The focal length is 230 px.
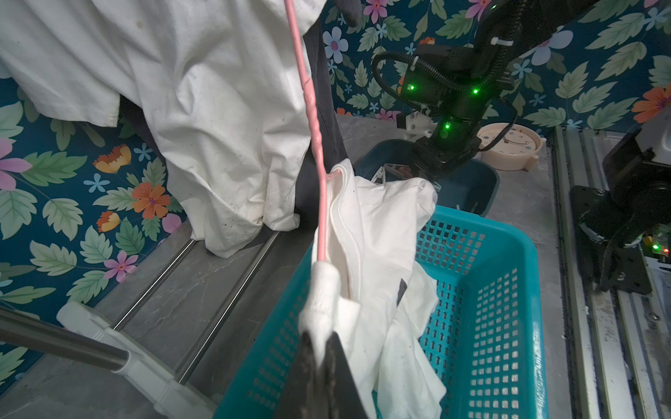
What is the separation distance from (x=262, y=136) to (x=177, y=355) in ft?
1.11

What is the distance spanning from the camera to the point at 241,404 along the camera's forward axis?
23.6 cm

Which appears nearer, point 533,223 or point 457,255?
point 457,255

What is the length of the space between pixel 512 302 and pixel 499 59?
0.863 ft

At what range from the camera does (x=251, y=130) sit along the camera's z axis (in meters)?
0.32

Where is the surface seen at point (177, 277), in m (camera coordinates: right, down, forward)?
(-0.283, 0.120, 0.452)

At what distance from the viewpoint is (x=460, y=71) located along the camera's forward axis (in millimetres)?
302

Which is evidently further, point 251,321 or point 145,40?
point 251,321

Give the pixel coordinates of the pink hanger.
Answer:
(322, 224)

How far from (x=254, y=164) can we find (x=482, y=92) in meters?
0.32

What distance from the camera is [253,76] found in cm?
26.1

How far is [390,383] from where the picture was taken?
254 mm

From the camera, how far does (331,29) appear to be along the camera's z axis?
2.271 feet

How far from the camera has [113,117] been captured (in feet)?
1.07

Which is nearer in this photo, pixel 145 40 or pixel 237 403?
pixel 237 403

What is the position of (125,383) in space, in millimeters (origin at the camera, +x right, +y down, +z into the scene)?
(-292, 239, 343)

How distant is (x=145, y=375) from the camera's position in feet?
1.00

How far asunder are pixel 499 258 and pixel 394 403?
0.728 feet
